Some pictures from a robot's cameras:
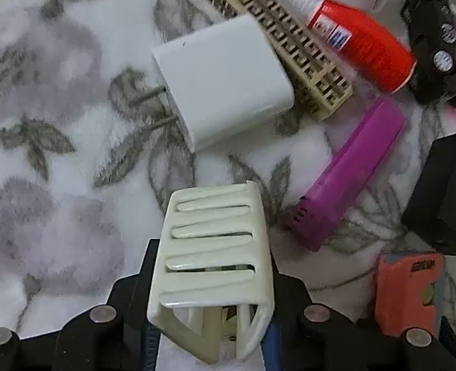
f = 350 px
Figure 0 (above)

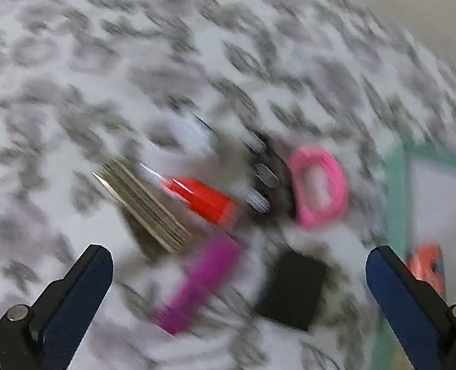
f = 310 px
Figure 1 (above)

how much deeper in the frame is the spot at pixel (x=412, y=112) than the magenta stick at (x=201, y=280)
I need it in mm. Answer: About 88 mm.
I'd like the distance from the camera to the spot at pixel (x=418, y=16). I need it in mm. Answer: The spot at pixel (x=418, y=16) sits about 337 mm away.
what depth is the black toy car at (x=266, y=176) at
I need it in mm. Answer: Approximately 206 mm.
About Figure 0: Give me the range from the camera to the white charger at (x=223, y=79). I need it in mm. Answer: The white charger at (x=223, y=79) sits about 117 mm away.
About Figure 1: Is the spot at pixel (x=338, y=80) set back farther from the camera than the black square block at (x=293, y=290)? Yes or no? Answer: Yes
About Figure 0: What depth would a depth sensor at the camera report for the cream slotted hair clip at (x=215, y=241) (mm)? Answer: Roughly 91 mm from the viewpoint.
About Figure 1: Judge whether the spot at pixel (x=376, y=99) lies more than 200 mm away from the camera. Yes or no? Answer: Yes
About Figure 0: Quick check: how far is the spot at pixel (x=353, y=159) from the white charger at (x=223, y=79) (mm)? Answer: That's roughly 68 mm.
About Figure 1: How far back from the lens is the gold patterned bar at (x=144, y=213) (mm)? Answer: 204 mm, roughly.
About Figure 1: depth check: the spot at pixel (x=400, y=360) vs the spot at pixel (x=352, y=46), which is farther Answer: Probably the spot at pixel (x=352, y=46).
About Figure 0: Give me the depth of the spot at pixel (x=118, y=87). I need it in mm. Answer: Maybe 134 mm.
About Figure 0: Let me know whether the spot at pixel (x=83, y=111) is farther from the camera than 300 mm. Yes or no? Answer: No
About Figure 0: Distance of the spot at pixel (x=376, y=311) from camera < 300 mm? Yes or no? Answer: Yes
